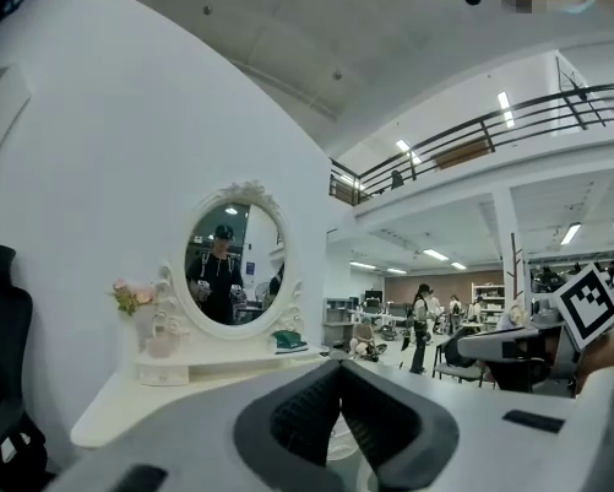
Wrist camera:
Verify: the surface at (352, 422) has smaller depth from the camera than the surface at (237, 360). True or false? Answer: true
What's the additional depth of the surface at (455, 204) compared with the surface at (232, 249)? Answer: by 1274 mm
Which of the two, the surface at (243, 324) or the surface at (174, 243), is further from the camera? Answer: That would be the surface at (243, 324).
The surface at (262, 324) — depth? Answer: It's 791 mm away.
What's the distance between the surface at (262, 324) and the surface at (174, 243)? Answer: My estimate is 500 mm.
How far apart are the surface at (237, 360) and the surface at (455, 204) in real space, point to point? Answer: Somewhere around 2999 mm.
Measure how far the surface at (243, 324) and the surface at (352, 422) are from each other. Answer: ~815 mm
